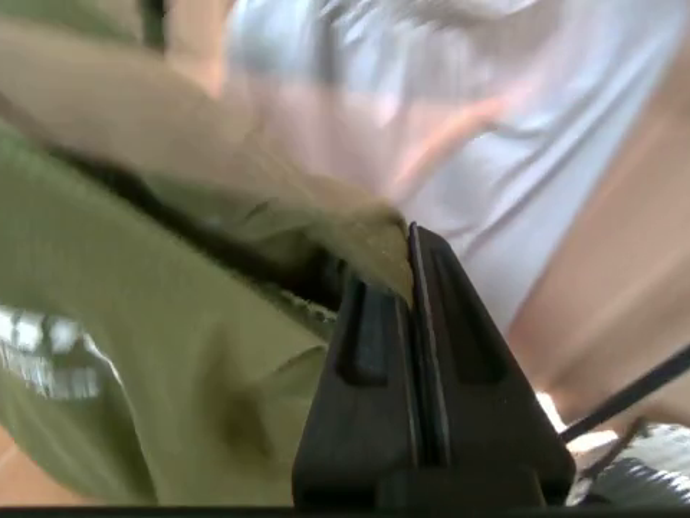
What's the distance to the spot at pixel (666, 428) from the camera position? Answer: The spot at pixel (666, 428) sits about 698 millimeters away.
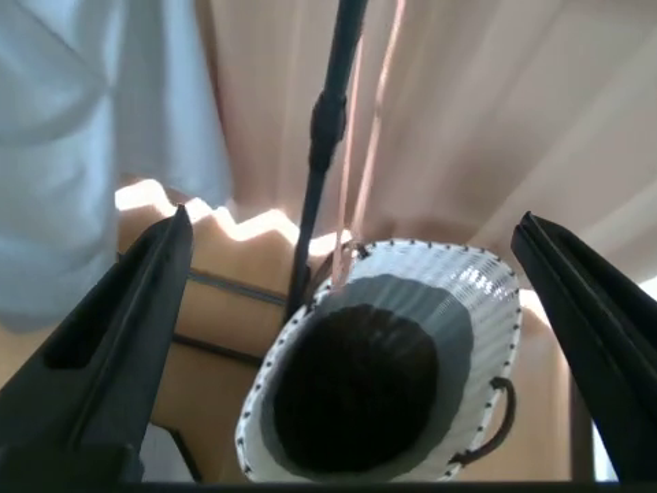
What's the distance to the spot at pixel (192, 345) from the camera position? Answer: The spot at pixel (192, 345) sits about 1011 millimeters away.
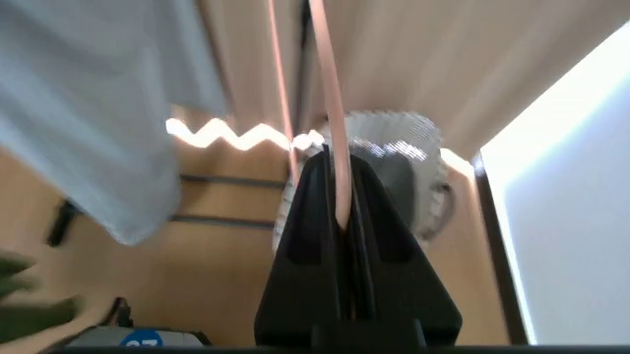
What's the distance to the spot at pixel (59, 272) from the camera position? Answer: The spot at pixel (59, 272) sits about 923 millimeters away.
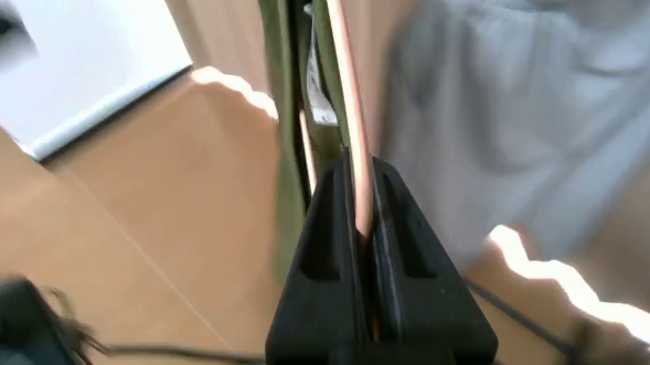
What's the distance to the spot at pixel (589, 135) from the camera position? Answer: The spot at pixel (589, 135) sits about 471 millimeters away.
